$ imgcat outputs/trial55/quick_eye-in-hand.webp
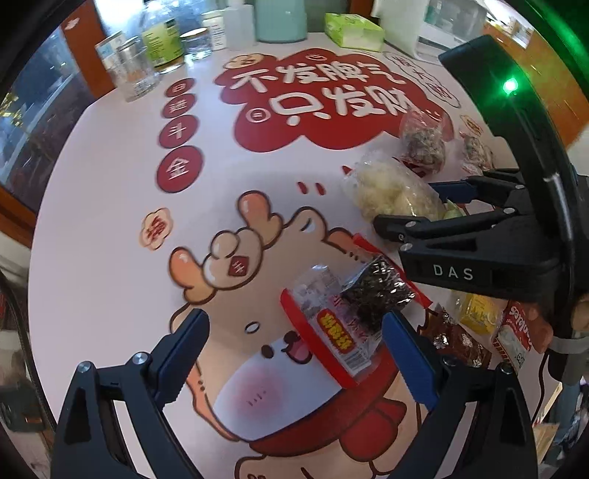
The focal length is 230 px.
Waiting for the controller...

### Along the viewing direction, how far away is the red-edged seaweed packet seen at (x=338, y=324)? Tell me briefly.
About 13.1 centimetres.

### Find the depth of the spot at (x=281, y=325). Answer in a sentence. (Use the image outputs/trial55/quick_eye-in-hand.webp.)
Its depth is about 14.7 centimetres.

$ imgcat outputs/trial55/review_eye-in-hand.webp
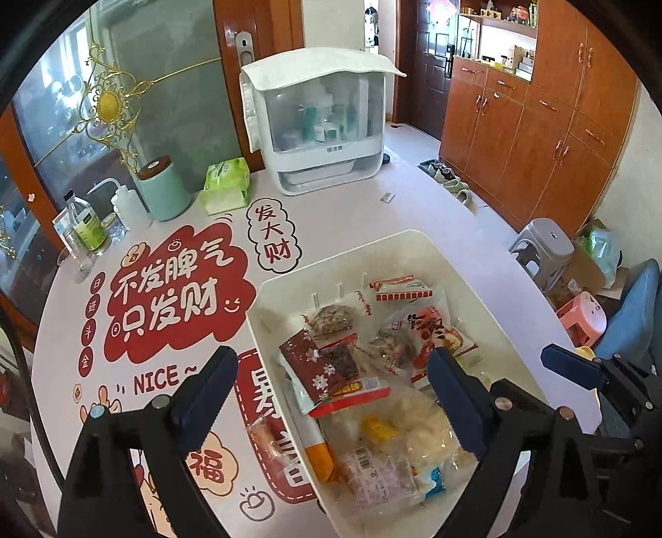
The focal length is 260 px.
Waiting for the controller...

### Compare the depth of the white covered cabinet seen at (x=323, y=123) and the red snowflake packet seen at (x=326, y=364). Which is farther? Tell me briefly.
the white covered cabinet

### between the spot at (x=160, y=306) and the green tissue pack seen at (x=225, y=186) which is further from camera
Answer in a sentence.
The green tissue pack seen at (x=225, y=186) is more distant.

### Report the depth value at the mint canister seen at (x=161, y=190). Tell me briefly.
About 44.0 centimetres from the camera.

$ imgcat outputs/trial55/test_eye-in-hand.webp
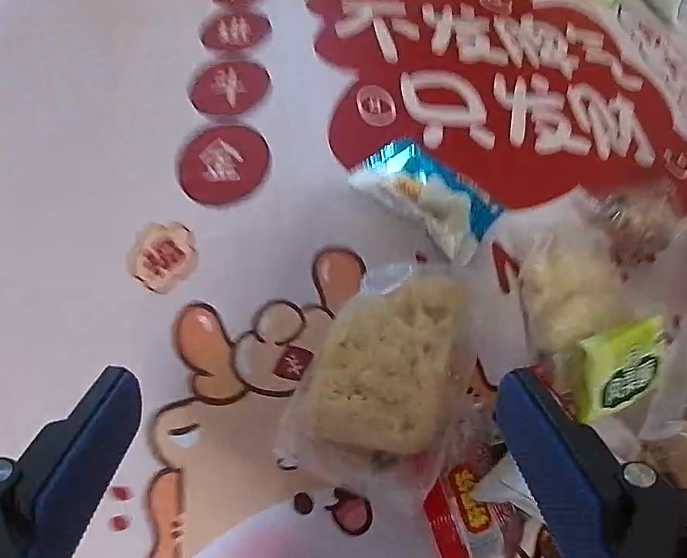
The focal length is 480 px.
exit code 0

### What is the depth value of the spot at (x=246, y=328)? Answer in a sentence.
Its depth is about 21.8 centimetres.

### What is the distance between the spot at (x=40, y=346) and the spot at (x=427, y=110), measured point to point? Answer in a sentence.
They're about 26.7 centimetres apart.

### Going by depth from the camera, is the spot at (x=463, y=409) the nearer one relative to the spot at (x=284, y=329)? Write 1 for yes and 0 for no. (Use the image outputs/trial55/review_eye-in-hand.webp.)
1

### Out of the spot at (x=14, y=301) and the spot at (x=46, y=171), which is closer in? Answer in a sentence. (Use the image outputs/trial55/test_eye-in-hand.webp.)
The spot at (x=14, y=301) sits closer.

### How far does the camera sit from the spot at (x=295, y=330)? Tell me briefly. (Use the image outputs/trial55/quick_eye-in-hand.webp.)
About 14.6 centimetres from the camera.

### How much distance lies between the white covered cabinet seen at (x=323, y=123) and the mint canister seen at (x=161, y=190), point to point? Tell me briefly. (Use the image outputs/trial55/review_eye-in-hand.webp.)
Around 36.6 centimetres.

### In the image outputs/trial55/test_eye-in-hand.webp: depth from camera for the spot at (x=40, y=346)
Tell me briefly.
20.2 centimetres, roughly.

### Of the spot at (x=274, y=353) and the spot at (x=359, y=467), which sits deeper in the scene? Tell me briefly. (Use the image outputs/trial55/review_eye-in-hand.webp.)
Probably the spot at (x=274, y=353).

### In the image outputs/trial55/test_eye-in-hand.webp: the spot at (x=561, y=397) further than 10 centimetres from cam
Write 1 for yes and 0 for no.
1

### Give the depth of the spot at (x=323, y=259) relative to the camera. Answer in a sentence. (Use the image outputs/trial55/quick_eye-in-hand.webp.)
It's roughly 16.2 centimetres from the lens.

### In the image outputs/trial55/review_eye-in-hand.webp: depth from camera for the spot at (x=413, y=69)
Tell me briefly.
Roughly 205.1 centimetres.

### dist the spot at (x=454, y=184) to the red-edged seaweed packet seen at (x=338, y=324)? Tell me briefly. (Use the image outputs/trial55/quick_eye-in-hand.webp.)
~14.0 centimetres

